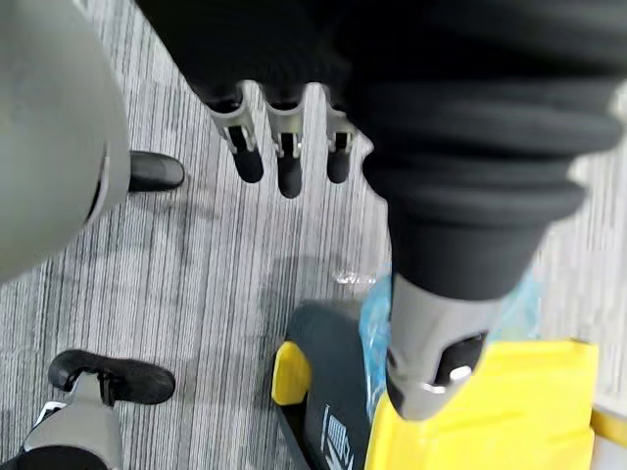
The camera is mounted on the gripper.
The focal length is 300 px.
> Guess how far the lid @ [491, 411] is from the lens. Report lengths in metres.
0.250
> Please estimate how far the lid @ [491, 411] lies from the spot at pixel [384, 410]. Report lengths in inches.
3.7
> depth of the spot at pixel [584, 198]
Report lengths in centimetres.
6.3
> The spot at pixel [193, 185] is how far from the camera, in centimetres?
55.7
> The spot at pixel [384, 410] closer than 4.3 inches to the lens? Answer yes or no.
no
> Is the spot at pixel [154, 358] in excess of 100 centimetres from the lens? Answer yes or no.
no
